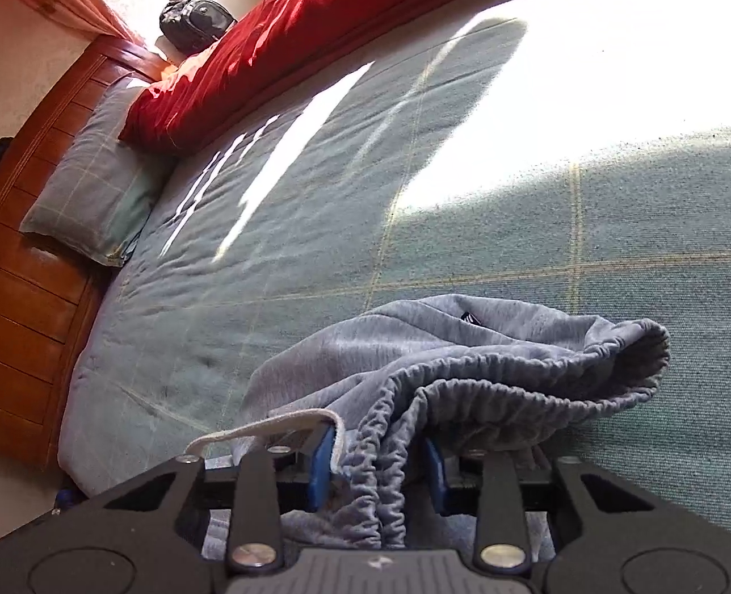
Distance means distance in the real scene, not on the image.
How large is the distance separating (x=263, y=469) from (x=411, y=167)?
0.34m

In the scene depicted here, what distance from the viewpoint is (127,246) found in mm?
1079

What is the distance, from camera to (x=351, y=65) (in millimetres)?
628

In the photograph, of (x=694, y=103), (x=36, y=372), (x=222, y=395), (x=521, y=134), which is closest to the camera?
(x=694, y=103)

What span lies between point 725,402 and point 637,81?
0.834 feet

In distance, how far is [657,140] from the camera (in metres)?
0.23

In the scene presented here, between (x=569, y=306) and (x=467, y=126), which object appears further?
(x=467, y=126)

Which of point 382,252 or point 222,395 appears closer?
point 382,252

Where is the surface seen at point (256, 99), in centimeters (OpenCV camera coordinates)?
(-23.9, -43.7, 83.9)

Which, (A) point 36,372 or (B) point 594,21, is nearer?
(B) point 594,21

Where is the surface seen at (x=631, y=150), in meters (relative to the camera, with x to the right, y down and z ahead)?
(0.180, -0.105, 0.236)

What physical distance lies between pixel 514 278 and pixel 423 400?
15.7 centimetres

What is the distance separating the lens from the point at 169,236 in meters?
0.83

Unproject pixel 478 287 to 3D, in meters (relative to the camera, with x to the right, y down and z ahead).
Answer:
(0.073, -0.007, 0.269)

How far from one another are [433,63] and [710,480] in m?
0.50

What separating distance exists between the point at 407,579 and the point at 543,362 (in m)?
0.10

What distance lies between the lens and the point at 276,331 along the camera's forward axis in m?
0.40

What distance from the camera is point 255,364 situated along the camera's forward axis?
397mm

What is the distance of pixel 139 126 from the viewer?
1081 millimetres

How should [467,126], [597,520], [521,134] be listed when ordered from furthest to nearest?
[467,126], [521,134], [597,520]

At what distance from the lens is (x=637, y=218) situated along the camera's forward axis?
21.4 cm

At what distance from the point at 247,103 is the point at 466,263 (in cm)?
78.3

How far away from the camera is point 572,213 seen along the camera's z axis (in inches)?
9.71
